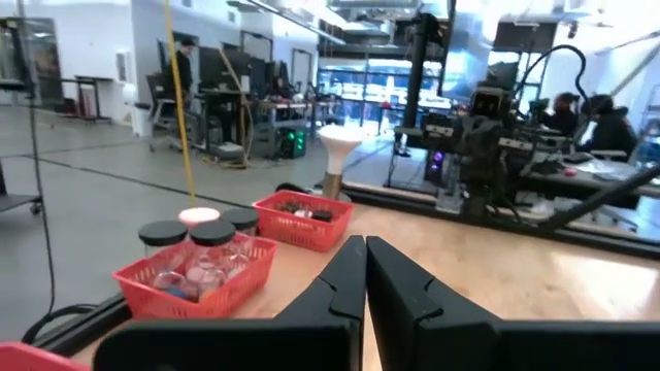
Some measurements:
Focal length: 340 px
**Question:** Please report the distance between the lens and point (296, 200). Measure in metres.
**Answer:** 0.633

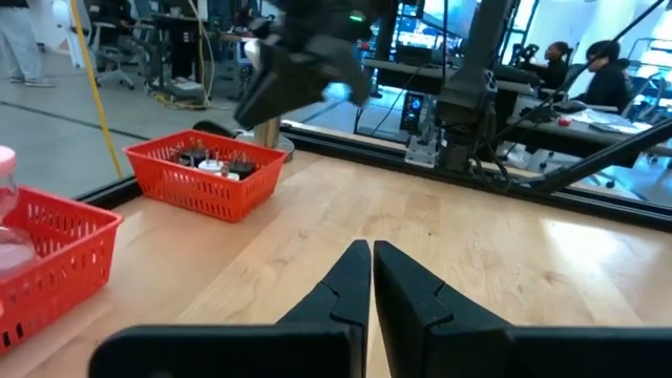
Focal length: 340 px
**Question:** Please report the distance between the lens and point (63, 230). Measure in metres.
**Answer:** 0.264

